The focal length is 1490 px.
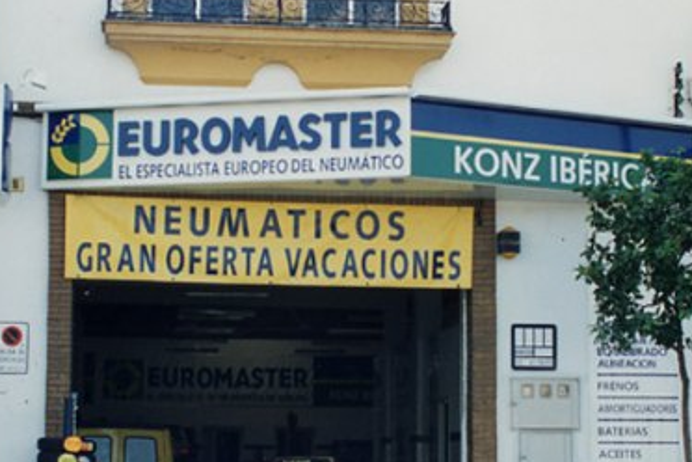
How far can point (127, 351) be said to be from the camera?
29829 millimetres

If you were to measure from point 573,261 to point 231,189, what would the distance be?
3799 mm

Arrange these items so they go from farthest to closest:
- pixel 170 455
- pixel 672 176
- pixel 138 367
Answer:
pixel 138 367
pixel 170 455
pixel 672 176

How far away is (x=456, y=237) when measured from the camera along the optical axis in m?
16.1

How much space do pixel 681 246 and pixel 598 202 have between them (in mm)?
941

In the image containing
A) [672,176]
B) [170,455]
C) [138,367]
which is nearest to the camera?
[672,176]

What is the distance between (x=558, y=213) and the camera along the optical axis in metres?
16.3

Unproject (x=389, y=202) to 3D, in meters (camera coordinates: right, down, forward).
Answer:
(0.47, -0.31, 16.18)

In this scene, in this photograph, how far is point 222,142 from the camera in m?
15.4

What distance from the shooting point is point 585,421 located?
16.0 m

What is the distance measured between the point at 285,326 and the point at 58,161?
14.7 meters

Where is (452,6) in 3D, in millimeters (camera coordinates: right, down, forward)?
(1162, -2436, 16208)

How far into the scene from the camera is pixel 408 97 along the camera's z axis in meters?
15.1

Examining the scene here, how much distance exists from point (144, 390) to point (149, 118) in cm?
1545

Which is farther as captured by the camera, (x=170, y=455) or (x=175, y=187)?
(x=170, y=455)

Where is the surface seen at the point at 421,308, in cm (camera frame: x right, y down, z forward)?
(117, 120, 2311)

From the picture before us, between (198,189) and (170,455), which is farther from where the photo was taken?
(170,455)

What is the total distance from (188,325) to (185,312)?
1.45ft

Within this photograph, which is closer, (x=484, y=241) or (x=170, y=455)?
(x=484, y=241)

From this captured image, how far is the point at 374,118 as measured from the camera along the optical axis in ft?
49.9

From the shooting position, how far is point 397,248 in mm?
16111

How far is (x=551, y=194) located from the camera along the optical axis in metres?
16.0

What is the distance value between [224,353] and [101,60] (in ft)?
49.2
